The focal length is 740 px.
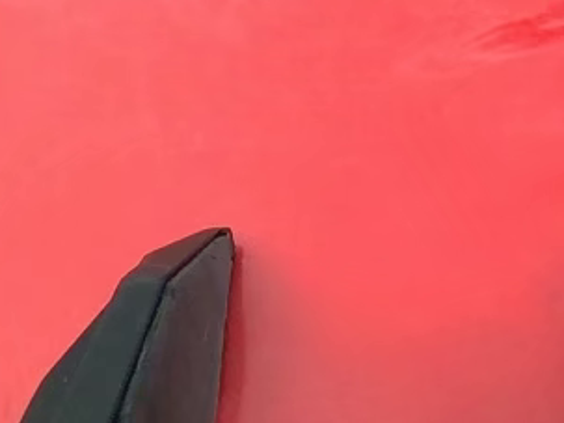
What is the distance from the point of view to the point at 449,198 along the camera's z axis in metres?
0.130

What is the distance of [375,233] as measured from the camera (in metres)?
0.129

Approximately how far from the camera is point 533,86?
0.139 meters

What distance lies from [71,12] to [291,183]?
66mm

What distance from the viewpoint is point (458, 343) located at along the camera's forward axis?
11.8cm

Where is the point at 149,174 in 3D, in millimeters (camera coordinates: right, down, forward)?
(-24, -7, 143)

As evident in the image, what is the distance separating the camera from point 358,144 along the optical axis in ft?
0.457

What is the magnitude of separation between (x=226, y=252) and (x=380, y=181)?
0.031 meters

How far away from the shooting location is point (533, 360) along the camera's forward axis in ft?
0.376

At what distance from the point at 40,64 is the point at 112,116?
2.2cm

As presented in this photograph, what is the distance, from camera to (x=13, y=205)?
145 millimetres

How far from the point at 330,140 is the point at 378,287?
0.032m

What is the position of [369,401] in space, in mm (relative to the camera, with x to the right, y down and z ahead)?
(14, 31, 117)

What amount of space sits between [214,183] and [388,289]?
0.127 ft

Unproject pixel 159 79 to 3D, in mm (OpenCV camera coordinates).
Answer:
(-24, -27, 154)

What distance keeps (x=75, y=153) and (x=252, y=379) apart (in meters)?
0.058

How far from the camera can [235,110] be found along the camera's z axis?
0.484ft

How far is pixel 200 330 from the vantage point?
10.9cm
